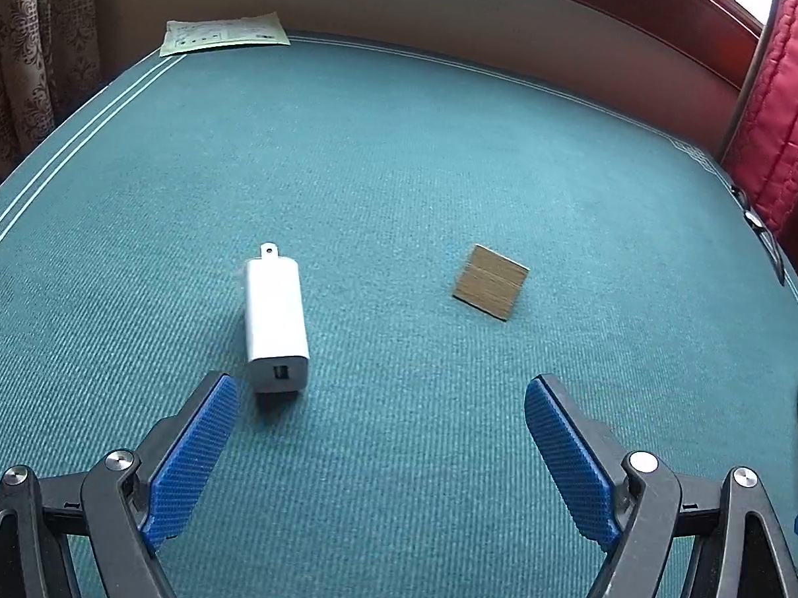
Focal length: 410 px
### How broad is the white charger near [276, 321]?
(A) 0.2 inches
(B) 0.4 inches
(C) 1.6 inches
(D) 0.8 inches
D

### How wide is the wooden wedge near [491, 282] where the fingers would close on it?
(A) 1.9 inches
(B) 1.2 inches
B

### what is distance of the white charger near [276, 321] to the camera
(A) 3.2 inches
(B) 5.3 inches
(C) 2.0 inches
B

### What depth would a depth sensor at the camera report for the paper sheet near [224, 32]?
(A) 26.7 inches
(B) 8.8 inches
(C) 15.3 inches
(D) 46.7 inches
C

